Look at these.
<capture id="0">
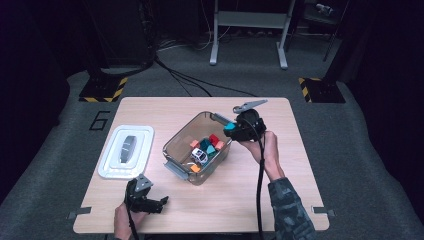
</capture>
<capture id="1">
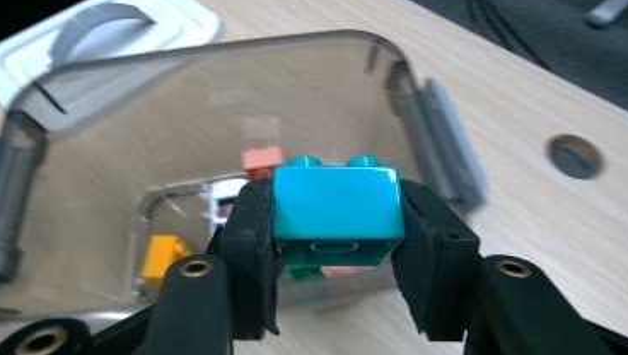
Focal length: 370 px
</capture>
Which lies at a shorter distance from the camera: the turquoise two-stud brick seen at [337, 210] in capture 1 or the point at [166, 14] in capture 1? turquoise two-stud brick seen at [337, 210] in capture 1
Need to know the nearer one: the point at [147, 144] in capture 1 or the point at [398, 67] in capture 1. point at [398, 67] in capture 1
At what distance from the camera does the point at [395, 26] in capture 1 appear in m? 0.438
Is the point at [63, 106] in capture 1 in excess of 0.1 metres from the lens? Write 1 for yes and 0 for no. 1
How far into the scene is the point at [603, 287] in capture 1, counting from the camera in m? 0.288
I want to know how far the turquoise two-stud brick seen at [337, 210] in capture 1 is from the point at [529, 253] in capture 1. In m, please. 0.276
